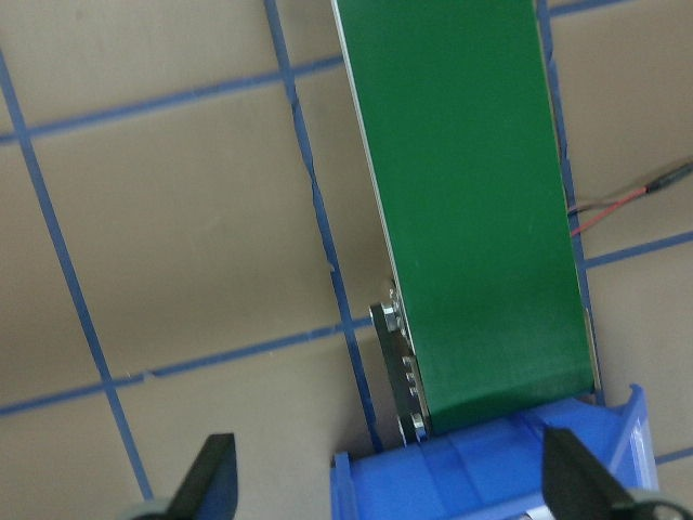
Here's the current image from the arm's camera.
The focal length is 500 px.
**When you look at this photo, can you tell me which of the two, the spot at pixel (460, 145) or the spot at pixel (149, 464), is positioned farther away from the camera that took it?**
spot at pixel (149, 464)

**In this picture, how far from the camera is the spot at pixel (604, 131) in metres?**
0.468

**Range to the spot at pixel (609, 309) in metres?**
0.502

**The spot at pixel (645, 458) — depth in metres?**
0.461

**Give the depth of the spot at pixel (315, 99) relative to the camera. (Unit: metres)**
0.448

